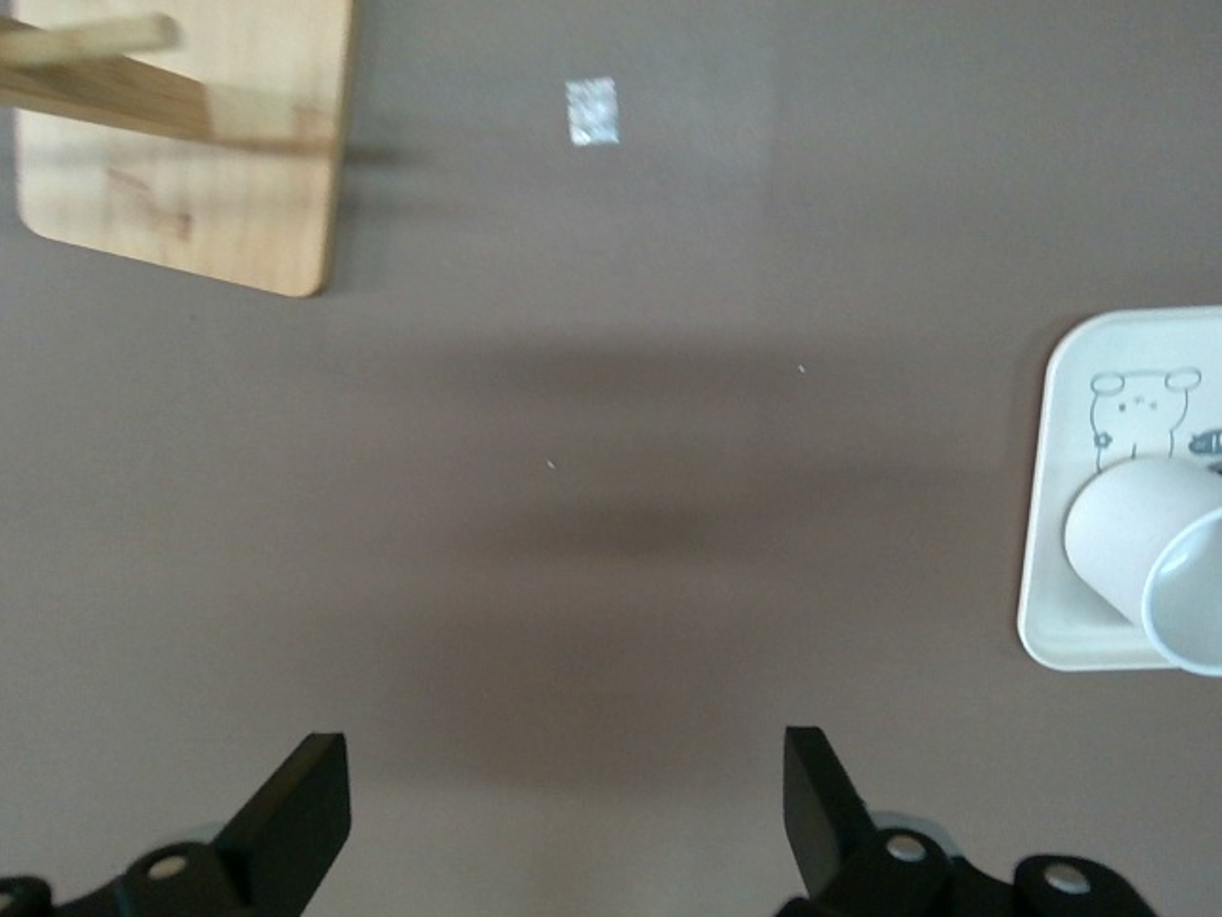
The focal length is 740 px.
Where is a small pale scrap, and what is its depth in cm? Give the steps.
Pixel: (592, 96)
Endpoints: (570, 114), (618, 110)
Span in the image = sqrt((618 - 570)^2 + (114 - 110)^2) = 48 px
Actual span ≈ 2.4 cm
Distance = focal length * actual span / span in the image = 740 * 2.4 / 48 = 37.0 cm
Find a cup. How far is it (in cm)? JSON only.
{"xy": [1142, 526], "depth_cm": 36.4}
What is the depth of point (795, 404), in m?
0.417
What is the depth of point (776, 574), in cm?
44.9
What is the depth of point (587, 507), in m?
0.440
